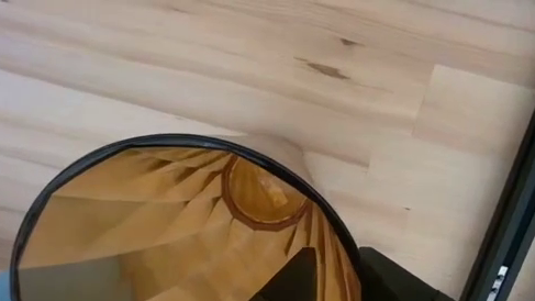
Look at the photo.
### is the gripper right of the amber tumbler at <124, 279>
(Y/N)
Y.

